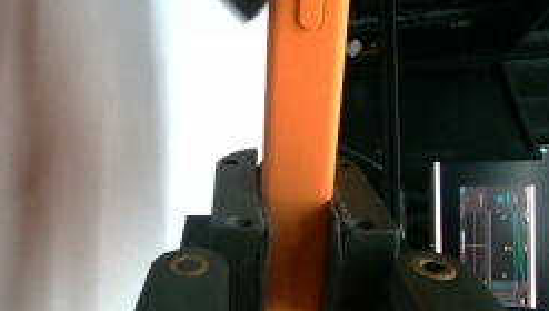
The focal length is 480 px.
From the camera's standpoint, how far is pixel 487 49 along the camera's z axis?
1.55 meters

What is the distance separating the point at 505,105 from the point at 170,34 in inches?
58.79

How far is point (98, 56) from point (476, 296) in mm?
139

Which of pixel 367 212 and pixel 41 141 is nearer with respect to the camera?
pixel 367 212

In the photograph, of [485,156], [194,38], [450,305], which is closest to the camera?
[450,305]

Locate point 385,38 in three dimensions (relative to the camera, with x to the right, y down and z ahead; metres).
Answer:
(0.268, -0.285, 1.202)

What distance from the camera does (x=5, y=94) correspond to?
12.1 centimetres

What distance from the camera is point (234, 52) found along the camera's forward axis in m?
0.30

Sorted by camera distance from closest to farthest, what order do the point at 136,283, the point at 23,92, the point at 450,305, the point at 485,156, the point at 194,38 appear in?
the point at 450,305, the point at 23,92, the point at 136,283, the point at 194,38, the point at 485,156

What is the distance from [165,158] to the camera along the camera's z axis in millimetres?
207

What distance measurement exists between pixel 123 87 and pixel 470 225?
1514 millimetres

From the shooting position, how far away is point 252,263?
2.99 inches

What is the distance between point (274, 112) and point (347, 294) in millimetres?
32

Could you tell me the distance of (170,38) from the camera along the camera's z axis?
8.42 inches

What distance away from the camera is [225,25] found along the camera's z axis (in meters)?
0.28

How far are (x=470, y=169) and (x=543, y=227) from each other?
0.28 metres

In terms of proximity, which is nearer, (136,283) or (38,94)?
(38,94)

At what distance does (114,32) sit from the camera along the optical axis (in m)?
0.17

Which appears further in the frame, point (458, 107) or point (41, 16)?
point (458, 107)

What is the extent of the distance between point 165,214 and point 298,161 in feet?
0.45

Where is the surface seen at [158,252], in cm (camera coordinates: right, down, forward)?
(-4.9, 4.0, 19.9)

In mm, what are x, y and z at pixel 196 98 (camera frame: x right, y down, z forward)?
(-40, -29, 242)

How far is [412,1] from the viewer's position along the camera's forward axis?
1.27m
